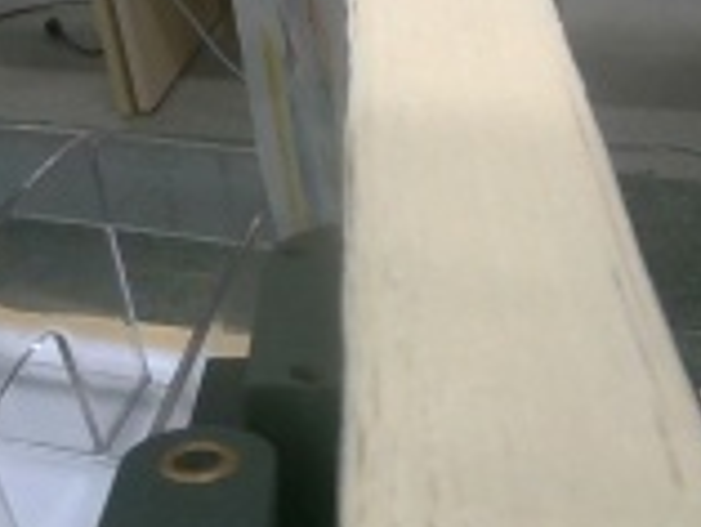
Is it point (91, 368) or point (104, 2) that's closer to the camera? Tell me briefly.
Point (91, 368).

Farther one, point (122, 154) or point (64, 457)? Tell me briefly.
Probably point (64, 457).

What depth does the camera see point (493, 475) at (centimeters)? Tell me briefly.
6.7 cm, roughly.

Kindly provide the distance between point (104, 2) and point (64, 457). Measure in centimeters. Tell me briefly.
My estimate is 142.1 cm.

